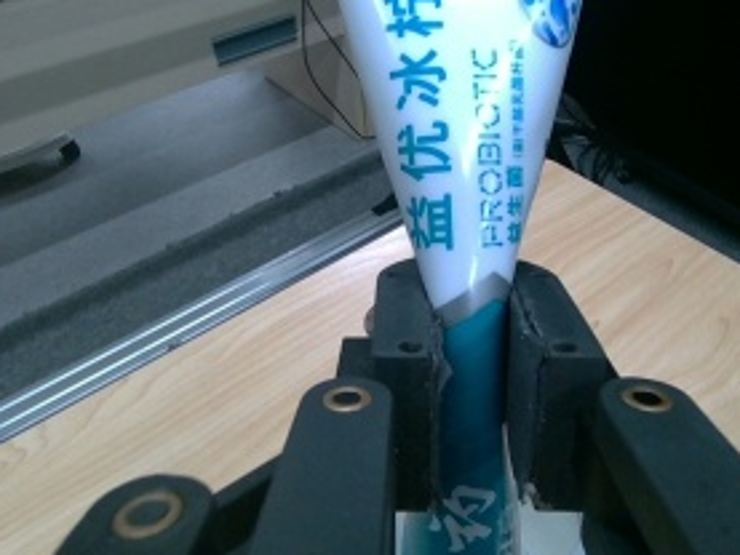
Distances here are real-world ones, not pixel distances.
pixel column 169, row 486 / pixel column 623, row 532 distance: 5.3 cm
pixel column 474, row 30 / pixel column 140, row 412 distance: 37.8 cm
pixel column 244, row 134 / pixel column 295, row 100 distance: 24.2 cm
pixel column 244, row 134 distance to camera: 176.0 cm
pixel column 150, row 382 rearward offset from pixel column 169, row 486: 35.2 cm
